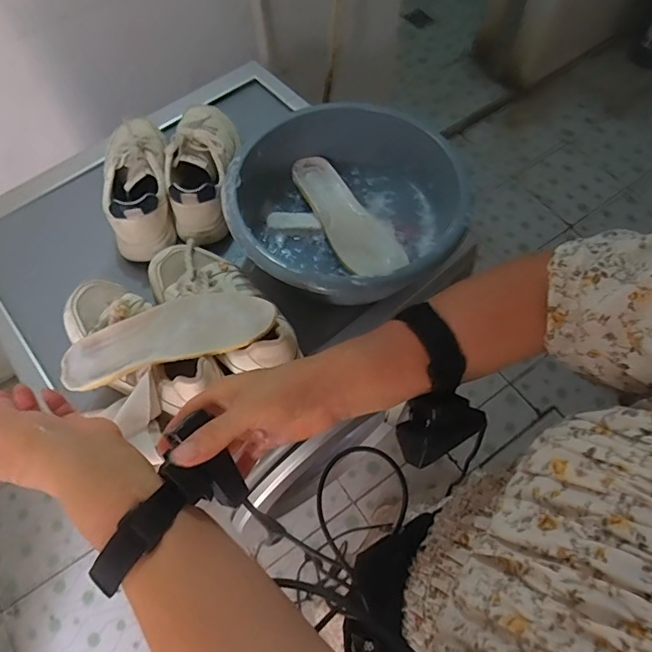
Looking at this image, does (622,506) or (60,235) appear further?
(60,235)

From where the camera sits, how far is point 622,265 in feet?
1.012

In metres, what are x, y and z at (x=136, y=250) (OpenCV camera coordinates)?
(-0.263, -0.105, 0.647)

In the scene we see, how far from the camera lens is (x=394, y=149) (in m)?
0.691

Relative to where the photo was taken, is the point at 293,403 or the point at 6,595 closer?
the point at 293,403

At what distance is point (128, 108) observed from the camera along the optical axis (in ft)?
3.639

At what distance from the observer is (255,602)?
0.961 feet

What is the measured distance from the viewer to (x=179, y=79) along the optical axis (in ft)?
3.750

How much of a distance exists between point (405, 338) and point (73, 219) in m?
0.554

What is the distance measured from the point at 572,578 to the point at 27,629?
1.402m

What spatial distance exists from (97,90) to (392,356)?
1.047 m

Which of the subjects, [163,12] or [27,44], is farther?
[163,12]

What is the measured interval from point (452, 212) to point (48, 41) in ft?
2.835

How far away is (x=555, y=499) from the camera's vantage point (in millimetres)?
280

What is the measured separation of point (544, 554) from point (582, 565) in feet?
0.076

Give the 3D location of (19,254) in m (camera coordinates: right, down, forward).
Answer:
(-0.428, -0.100, 0.648)

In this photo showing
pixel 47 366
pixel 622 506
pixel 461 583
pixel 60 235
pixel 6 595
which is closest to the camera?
pixel 622 506

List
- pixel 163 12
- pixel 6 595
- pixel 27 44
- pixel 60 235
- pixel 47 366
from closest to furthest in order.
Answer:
pixel 47 366 → pixel 60 235 → pixel 27 44 → pixel 163 12 → pixel 6 595

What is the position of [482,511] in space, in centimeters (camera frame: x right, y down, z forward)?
(12.8, 15.2, 39.1)

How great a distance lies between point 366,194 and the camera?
684 millimetres

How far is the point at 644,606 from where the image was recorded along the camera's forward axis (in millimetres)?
209

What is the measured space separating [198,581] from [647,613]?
0.762ft

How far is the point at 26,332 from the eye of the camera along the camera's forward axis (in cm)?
61.4
